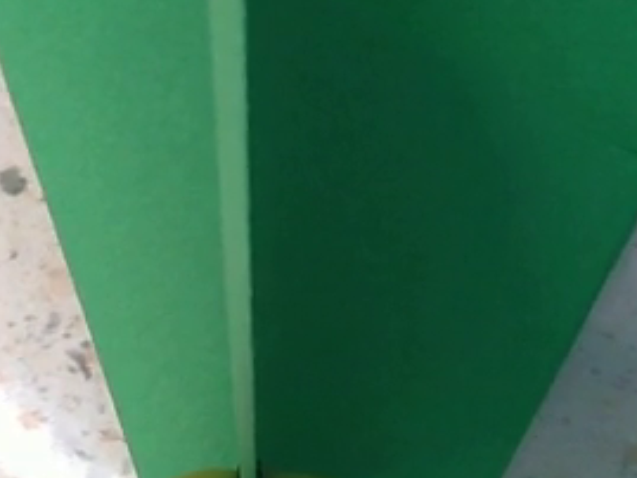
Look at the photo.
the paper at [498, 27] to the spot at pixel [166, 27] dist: 0.039 m.
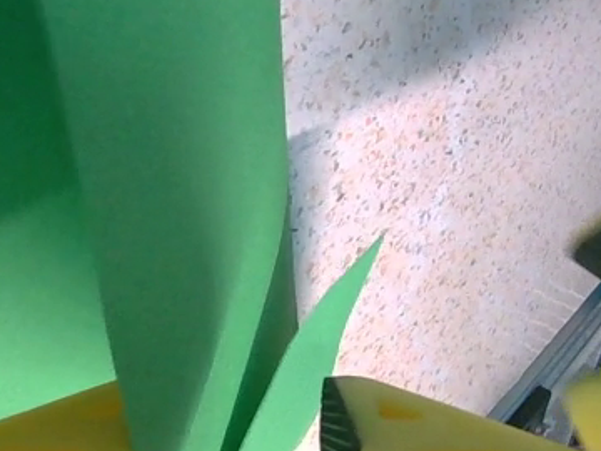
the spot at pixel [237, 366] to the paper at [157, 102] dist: 0.079 m.
